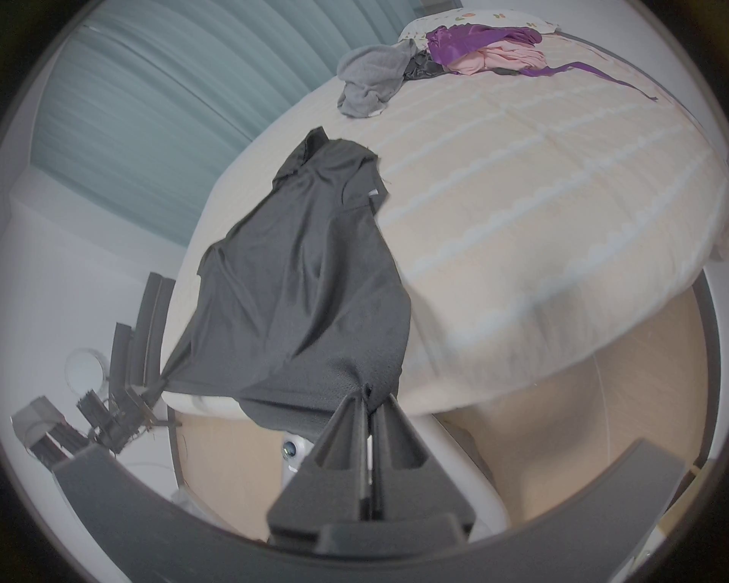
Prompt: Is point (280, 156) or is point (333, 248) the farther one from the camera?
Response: point (280, 156)

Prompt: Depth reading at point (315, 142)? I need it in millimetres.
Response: approximately 320 mm

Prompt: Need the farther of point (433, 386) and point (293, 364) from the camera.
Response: point (293, 364)

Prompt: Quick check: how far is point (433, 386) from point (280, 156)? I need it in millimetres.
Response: approximately 658 mm

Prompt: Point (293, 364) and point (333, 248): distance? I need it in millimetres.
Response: approximately 132 mm

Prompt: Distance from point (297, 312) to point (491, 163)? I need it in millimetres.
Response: approximately 282 mm

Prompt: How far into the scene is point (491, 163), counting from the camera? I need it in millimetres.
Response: approximately 171 mm

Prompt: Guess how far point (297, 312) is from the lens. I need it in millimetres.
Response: approximately 227 mm

